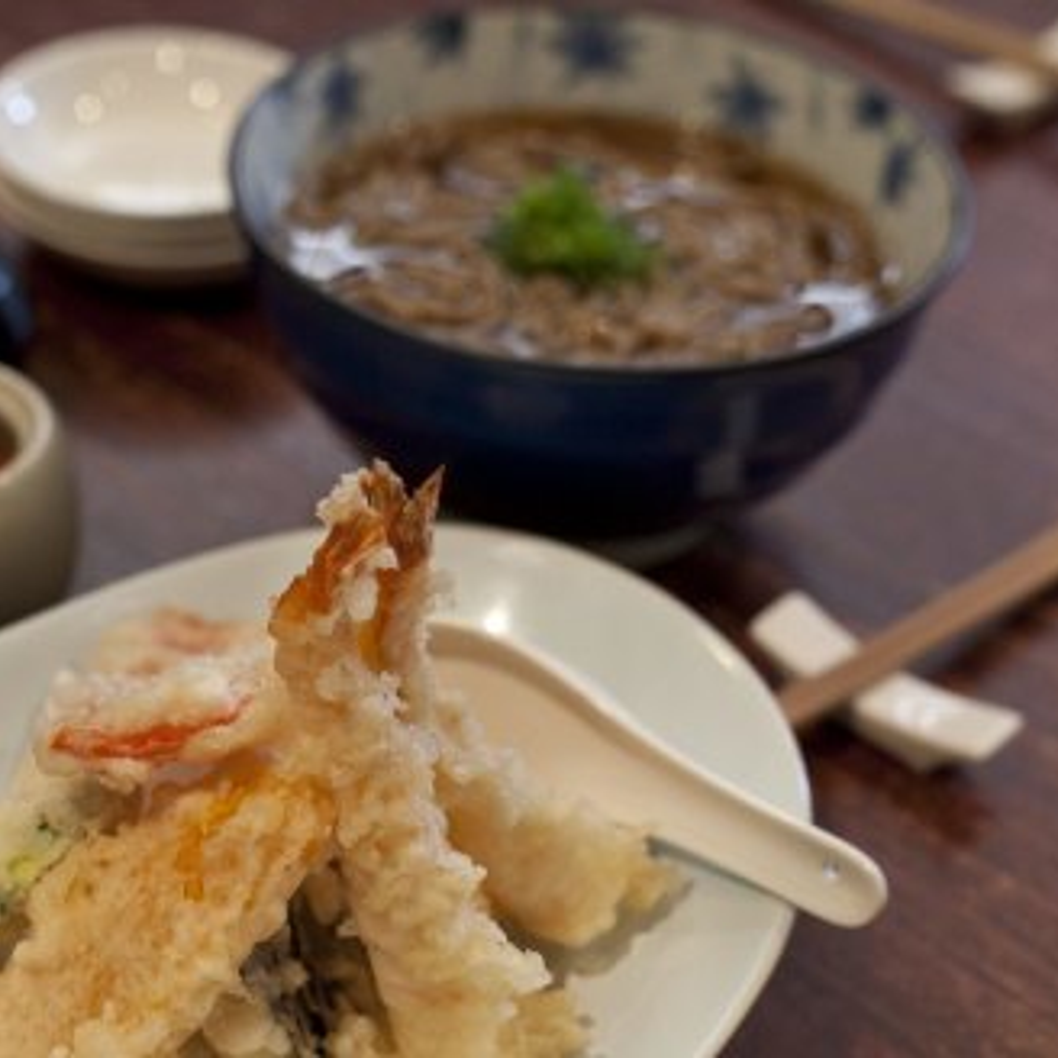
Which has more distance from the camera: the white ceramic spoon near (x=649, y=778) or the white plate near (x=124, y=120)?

The white plate

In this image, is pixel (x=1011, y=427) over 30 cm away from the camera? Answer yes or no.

Yes

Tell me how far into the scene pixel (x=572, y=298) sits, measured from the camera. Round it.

71 cm

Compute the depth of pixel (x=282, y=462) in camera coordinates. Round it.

76 cm

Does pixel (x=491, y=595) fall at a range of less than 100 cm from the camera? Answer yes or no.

Yes

